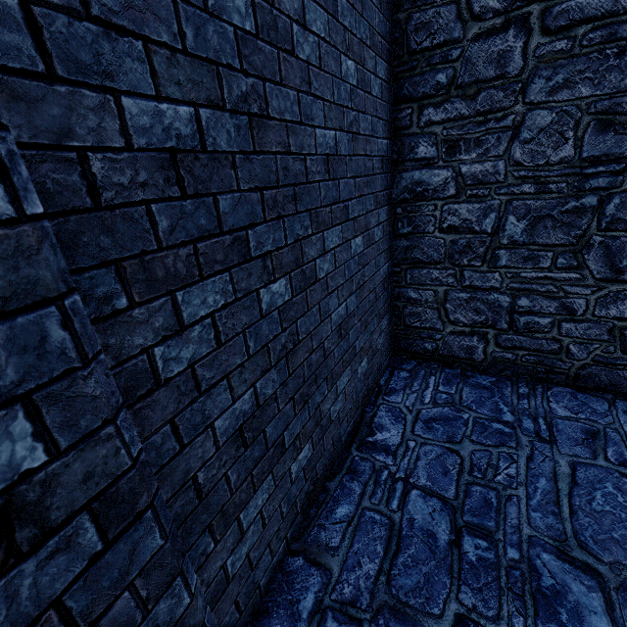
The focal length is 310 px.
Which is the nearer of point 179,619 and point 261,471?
point 179,619

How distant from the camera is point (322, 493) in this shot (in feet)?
10.1

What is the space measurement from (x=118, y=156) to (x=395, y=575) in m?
3.16

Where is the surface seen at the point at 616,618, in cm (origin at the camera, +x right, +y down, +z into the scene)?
(199, 200, 205)

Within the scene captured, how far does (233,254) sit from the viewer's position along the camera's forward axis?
170 cm

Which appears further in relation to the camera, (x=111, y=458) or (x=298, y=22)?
(x=298, y=22)

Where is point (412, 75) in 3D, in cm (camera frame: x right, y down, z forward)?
(115, -275, 362)

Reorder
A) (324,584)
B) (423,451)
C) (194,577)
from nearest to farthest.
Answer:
1. (194,577)
2. (324,584)
3. (423,451)

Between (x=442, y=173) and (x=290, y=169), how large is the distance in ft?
8.54

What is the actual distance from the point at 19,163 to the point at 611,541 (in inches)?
160

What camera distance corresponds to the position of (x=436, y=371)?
15.5ft

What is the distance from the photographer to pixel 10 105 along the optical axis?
2.87ft

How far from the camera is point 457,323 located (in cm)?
450

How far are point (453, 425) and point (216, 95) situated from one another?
3875 mm

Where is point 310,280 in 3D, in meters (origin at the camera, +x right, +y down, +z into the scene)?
(-0.03, -0.26, 2.47)

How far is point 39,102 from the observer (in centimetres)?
93

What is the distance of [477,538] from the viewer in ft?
8.45

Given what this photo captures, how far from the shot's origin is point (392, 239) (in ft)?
14.5

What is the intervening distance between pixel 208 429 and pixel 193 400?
0.22 m

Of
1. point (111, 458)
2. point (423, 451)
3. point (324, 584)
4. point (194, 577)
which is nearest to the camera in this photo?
point (111, 458)

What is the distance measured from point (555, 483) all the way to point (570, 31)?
13.9 feet

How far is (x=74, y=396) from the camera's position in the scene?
823 mm
